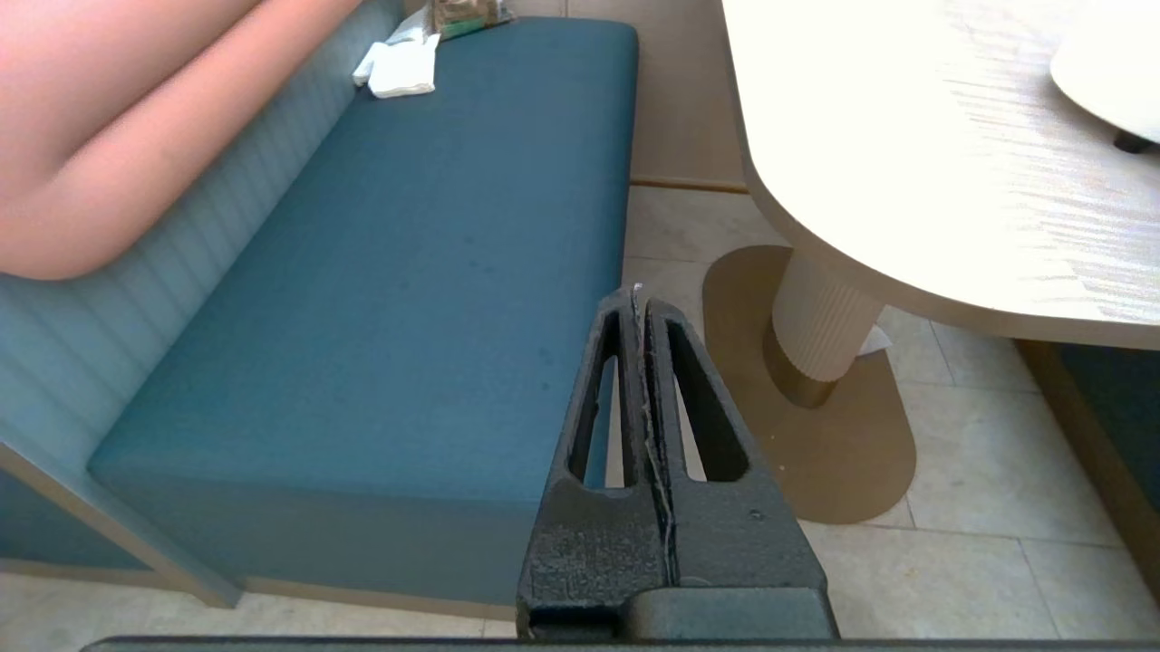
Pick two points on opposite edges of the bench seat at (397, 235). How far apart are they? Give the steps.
Actual span: about 108.7 cm
Edge pixels: (283, 590), (461, 39)
Apparent span = sqrt((461 - 283)^2 + (590 - 39)^2) = 579 px
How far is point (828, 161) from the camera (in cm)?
43.8
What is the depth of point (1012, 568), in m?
1.044
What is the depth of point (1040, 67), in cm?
56.1
